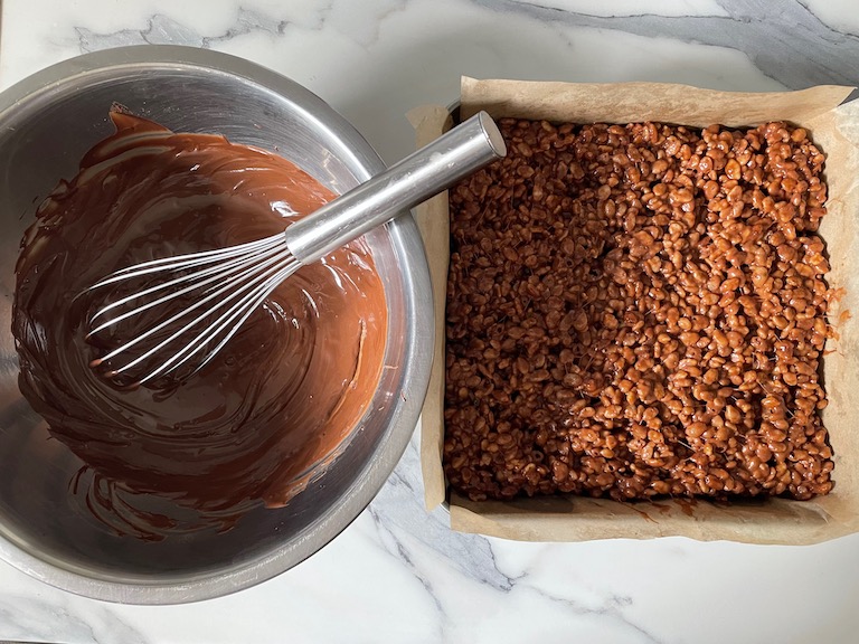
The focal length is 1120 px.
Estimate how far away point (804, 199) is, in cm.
74.9
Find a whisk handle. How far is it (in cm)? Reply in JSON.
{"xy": [397, 188], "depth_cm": 58.7}
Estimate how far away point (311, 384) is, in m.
0.705
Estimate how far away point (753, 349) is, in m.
0.748
